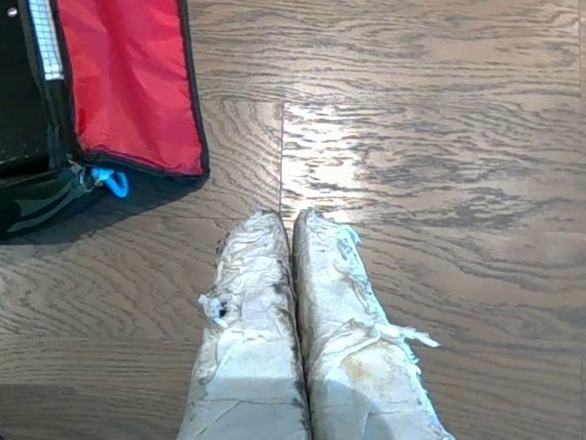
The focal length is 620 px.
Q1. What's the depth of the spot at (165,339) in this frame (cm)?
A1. 58.7 centimeters.

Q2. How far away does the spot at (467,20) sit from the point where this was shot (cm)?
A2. 67.2 centimeters.

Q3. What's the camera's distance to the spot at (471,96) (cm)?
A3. 65.7 centimeters.

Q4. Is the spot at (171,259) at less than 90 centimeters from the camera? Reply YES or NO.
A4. YES.

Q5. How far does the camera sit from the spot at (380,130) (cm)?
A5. 64.3 centimeters.

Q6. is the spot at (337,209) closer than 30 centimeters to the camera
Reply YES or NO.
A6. NO.

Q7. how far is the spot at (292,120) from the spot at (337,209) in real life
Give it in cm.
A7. 10.1 centimeters.

